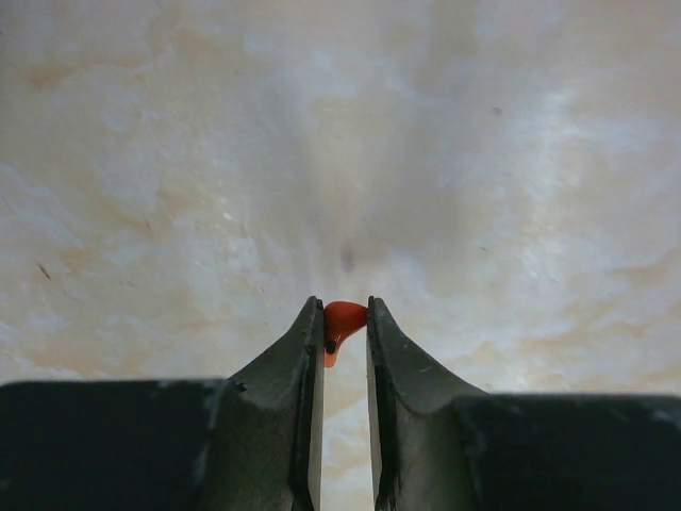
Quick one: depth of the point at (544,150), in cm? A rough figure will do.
Its depth is about 14 centimeters.
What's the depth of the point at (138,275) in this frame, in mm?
It's 177 millimeters away.
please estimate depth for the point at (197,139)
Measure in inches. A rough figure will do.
Around 6 inches.
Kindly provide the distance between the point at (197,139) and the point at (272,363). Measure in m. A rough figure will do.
Looks like 0.10 meters.
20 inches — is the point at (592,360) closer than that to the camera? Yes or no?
yes
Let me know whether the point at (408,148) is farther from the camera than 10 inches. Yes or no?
no
